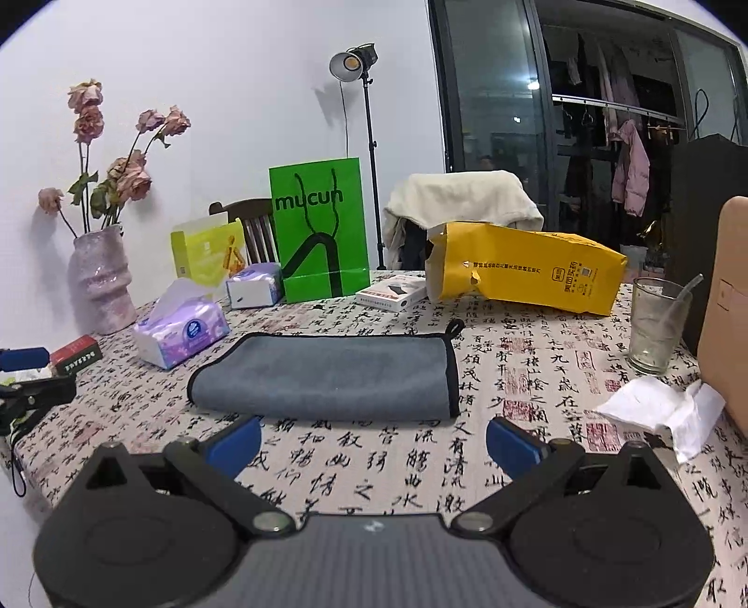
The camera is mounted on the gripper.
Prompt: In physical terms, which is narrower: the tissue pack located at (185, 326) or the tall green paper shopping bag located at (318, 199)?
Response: tissue pack

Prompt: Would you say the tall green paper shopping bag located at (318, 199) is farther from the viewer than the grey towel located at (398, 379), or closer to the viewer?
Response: farther

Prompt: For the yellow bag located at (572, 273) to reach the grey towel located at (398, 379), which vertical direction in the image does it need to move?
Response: down

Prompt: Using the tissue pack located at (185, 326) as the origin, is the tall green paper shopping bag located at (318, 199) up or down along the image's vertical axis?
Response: up

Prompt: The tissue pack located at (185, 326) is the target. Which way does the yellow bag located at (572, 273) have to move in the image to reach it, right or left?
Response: left

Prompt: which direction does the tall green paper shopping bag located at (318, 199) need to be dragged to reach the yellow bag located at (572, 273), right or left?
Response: right

